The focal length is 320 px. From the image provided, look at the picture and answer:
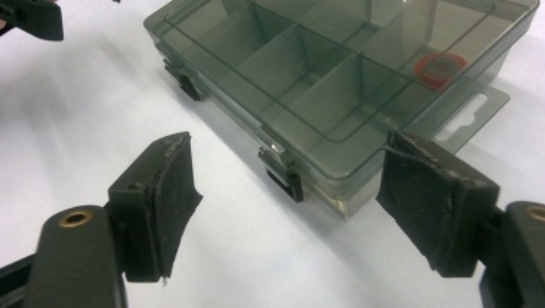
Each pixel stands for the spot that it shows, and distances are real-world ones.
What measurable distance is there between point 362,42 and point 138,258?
0.693 feet

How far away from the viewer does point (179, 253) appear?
0.176 metres

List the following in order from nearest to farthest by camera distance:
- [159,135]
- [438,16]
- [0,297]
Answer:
[0,297] < [438,16] < [159,135]

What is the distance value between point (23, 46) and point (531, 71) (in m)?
0.499

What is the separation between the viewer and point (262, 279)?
157 millimetres

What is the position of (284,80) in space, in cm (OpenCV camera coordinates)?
(0.8, -4.9, 21.3)

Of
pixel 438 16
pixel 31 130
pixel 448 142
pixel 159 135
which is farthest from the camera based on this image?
pixel 31 130

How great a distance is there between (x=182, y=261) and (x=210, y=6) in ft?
0.629

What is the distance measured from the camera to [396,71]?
6.08 inches

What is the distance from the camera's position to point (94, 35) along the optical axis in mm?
346

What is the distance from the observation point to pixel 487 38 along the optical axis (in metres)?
0.149

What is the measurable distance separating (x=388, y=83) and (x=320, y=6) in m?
0.073

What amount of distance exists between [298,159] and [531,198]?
0.109 metres

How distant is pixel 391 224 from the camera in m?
0.155

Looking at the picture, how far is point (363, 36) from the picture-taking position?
0.758 feet

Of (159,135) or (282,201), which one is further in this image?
(159,135)

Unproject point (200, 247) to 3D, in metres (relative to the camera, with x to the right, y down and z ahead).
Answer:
(-0.041, 0.053, 0.175)

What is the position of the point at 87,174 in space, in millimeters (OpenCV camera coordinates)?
(-139, 15, 231)

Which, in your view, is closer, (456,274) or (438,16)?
(456,274)

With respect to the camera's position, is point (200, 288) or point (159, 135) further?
point (159, 135)

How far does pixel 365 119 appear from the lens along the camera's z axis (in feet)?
0.635

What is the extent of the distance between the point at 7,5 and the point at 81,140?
110 millimetres

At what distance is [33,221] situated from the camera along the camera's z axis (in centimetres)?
22.0
